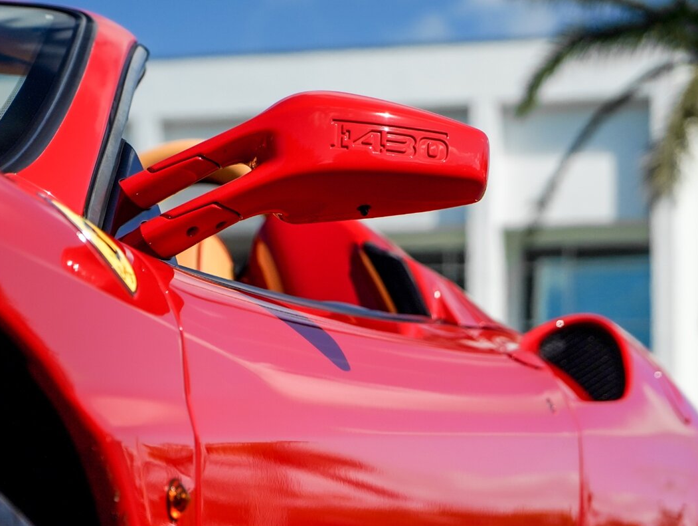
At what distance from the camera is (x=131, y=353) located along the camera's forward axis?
4.01 feet

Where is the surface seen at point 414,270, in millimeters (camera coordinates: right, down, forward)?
(148, 18, 2561)

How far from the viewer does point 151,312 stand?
4.19 ft

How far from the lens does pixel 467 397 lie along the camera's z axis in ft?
5.79

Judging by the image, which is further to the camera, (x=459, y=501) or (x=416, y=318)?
(x=416, y=318)

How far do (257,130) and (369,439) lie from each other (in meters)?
0.44

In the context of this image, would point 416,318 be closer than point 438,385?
No

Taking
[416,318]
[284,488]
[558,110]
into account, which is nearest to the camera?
[284,488]

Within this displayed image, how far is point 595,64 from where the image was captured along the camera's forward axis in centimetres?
1234

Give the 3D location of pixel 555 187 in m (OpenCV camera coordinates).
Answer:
(2.85, -1.03, 15.60)

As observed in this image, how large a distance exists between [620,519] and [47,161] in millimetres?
1231

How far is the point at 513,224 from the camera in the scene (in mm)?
24042

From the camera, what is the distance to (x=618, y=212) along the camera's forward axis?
23062 mm

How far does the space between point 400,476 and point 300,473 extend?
0.67ft

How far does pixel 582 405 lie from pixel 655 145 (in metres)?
10.5

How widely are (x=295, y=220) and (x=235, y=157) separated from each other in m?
0.11

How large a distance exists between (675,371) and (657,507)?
21.3 meters

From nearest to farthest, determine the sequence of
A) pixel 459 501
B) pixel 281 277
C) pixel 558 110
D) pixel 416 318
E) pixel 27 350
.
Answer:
pixel 27 350
pixel 459 501
pixel 416 318
pixel 281 277
pixel 558 110

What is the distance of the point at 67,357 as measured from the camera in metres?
1.15

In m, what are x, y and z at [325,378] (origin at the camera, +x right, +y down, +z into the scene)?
(-0.03, 0.15, 1.49)

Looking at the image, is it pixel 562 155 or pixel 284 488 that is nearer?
pixel 284 488

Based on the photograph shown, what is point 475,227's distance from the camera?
78.5 feet

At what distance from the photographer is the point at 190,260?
2.25m
